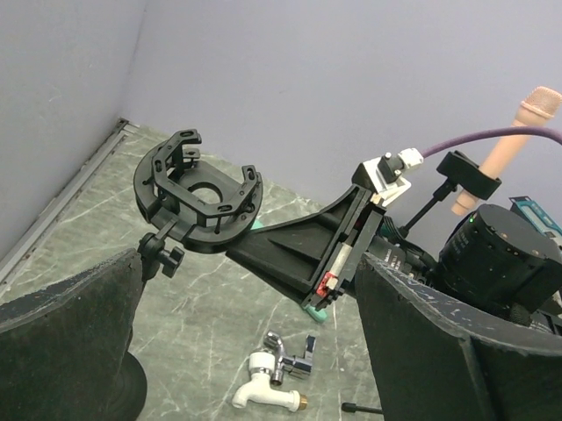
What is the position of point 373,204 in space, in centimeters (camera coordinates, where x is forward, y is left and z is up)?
(31.5, -7.6, 0.5)

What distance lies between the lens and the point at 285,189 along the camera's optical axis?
37.72 inches

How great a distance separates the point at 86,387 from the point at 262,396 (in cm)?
46.6

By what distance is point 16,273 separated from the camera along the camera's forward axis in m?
0.498

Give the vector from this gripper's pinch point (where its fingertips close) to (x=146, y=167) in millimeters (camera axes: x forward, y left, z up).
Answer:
(152, 96, 53)

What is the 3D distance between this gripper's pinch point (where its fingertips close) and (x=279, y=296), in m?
0.558

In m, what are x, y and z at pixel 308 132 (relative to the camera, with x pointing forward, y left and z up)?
(0.871, -0.062, 0.178)

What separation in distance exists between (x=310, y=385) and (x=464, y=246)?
40.4cm

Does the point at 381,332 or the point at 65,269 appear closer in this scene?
the point at 381,332

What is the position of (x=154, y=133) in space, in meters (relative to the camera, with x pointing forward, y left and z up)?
(0.869, 0.295, 0.179)

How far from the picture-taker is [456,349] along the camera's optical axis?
7.2cm

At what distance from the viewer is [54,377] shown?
0.085 metres

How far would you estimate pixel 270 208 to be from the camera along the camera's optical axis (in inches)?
34.21

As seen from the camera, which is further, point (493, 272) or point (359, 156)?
point (359, 156)

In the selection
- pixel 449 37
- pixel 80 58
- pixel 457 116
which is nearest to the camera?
pixel 80 58

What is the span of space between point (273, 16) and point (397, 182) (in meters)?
0.528

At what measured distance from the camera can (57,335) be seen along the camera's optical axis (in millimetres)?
86

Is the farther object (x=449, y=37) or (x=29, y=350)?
(x=449, y=37)

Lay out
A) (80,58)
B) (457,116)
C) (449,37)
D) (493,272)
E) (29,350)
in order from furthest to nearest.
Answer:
(457,116) → (449,37) → (80,58) → (493,272) → (29,350)

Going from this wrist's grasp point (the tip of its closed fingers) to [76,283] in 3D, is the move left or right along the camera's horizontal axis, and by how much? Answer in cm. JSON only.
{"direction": "left", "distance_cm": 4.3}

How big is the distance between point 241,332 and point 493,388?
56.7 cm

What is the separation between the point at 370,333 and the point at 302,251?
18.1 centimetres

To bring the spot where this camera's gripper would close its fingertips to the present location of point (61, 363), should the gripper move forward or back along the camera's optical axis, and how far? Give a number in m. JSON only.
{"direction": "back", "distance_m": 0.061}

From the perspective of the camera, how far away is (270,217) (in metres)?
0.844

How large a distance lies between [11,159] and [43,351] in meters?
0.476

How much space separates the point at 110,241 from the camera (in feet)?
1.976

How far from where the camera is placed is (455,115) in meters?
0.825
